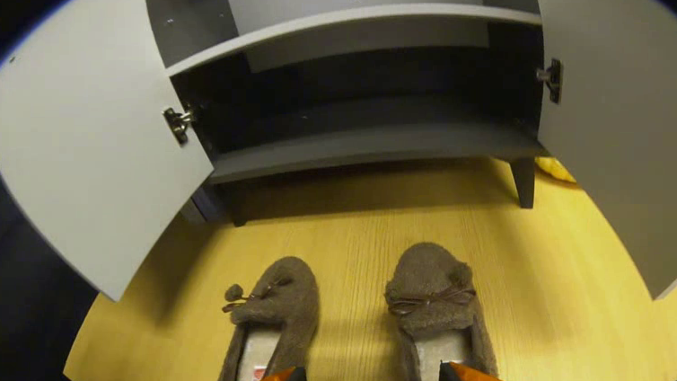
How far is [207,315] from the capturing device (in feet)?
1.061

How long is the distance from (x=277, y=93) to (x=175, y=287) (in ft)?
1.597

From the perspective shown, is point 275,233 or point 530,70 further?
point 275,233

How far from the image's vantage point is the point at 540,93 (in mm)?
284

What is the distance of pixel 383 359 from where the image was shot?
0.235 m

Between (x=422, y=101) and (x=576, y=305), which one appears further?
(x=422, y=101)

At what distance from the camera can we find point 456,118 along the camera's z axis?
1.314ft

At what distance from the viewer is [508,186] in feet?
1.415

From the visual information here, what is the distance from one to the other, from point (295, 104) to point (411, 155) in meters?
0.371

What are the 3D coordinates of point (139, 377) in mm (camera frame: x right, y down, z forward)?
(-292, 266, 244)

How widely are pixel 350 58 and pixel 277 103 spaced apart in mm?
196

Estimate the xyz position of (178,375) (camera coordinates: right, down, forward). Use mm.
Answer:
(-213, 243, 247)

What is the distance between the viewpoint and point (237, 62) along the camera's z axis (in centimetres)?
50.4

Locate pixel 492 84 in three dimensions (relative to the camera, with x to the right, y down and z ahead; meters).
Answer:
(0.270, -0.239, 0.444)

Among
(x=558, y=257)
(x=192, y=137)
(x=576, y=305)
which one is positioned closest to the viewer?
(x=576, y=305)

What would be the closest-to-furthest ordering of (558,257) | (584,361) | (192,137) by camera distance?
(584,361), (558,257), (192,137)

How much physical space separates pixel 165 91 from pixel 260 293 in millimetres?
315

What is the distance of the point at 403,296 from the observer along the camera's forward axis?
0.229m

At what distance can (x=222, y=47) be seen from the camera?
0.294m

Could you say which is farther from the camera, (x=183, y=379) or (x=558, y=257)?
(x=558, y=257)

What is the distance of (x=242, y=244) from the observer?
17.23 inches

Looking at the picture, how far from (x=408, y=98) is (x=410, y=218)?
0.904 feet

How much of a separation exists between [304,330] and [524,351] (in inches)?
9.10
